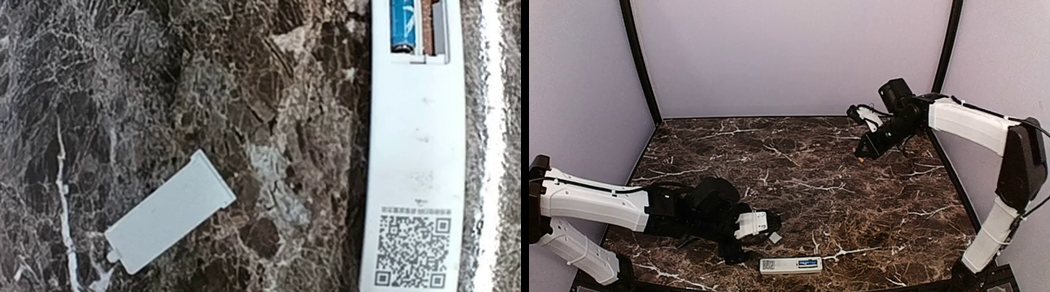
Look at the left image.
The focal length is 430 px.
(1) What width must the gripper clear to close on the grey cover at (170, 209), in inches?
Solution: about 0.9 inches
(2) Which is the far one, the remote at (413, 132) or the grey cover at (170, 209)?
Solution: the grey cover
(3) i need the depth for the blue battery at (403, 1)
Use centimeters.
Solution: about 15.9 centimeters
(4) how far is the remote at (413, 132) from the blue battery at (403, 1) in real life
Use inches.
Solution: about 2.0 inches
